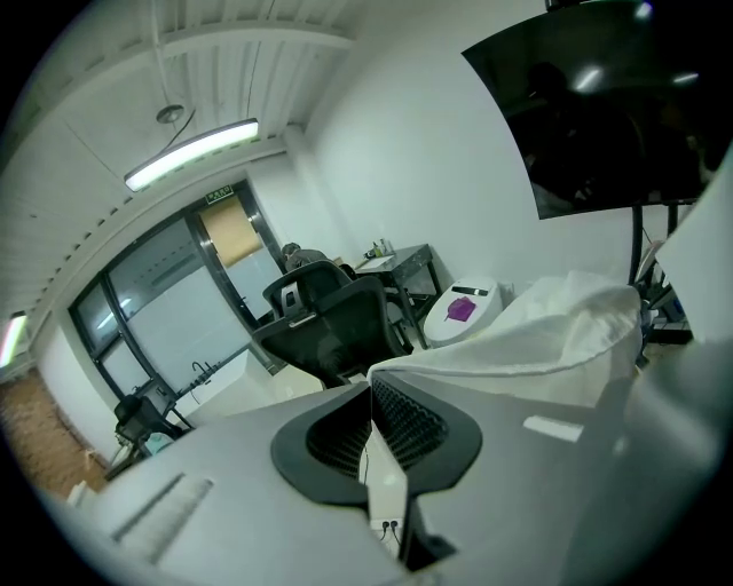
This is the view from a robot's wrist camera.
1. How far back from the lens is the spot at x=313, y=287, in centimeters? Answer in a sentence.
The depth of the spot at x=313, y=287 is 55.6cm.
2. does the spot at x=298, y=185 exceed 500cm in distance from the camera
Nope.
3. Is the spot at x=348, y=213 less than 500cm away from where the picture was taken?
Yep.
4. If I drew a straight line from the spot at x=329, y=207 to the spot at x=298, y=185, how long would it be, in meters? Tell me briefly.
Straight-line distance, the spot at x=329, y=207 to the spot at x=298, y=185: 0.599m.
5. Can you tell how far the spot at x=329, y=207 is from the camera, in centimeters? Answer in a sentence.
The spot at x=329, y=207 is at a depth of 199.5cm.
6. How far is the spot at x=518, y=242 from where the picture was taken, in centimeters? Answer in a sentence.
From the viewpoint of this photo, the spot at x=518, y=242 is 89.2cm away.
